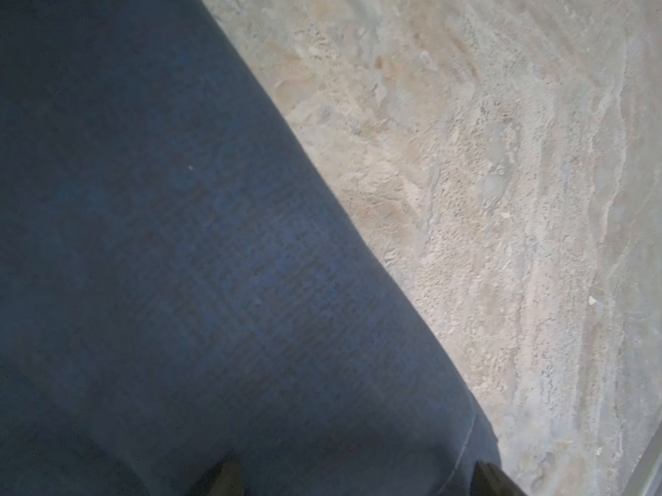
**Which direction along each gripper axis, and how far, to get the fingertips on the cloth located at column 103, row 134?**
Left by 2.9 in / up by 3.1 in / forward by 1.5 in

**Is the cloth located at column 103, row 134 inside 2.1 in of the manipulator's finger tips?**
Nope

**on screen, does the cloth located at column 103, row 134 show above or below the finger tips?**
Above

